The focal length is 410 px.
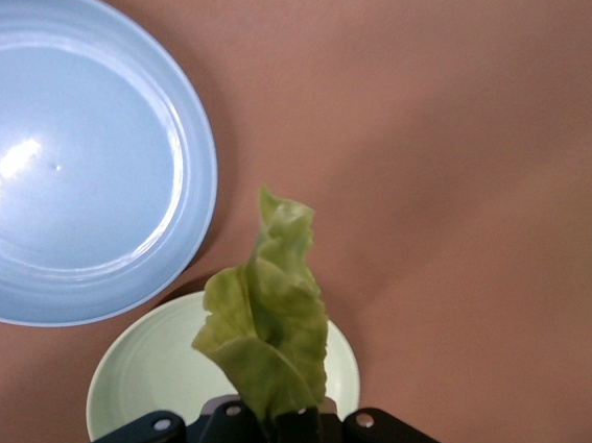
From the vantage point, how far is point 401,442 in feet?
0.321

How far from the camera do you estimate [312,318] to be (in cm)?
12.2

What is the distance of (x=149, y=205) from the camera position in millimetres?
261

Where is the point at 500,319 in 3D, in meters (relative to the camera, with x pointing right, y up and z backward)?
(0.179, -0.086, -0.348)

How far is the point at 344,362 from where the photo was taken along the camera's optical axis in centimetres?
30.4

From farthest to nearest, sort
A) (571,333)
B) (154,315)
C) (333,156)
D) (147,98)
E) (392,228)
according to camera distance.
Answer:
(571,333), (392,228), (333,156), (154,315), (147,98)

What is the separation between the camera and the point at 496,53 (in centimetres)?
28.4

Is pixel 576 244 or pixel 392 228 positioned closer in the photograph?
pixel 392 228

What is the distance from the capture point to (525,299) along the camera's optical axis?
34.7 cm

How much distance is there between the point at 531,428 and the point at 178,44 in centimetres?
46.1

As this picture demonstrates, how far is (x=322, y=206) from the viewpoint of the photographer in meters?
0.291

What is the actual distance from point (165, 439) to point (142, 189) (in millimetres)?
184

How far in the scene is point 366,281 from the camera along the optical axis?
31.4 cm

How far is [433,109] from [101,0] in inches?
8.74

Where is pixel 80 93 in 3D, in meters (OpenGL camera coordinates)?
(-0.126, 0.075, -0.238)

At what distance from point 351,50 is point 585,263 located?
0.912ft

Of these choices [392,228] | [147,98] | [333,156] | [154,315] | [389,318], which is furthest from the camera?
[389,318]

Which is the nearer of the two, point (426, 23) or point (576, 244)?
point (426, 23)

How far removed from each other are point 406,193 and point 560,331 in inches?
8.37

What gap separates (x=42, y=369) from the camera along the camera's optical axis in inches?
11.26

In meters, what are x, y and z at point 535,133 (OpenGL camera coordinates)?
(0.184, 0.067, -0.306)

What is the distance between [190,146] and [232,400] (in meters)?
0.167

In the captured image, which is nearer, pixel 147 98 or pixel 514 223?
pixel 147 98
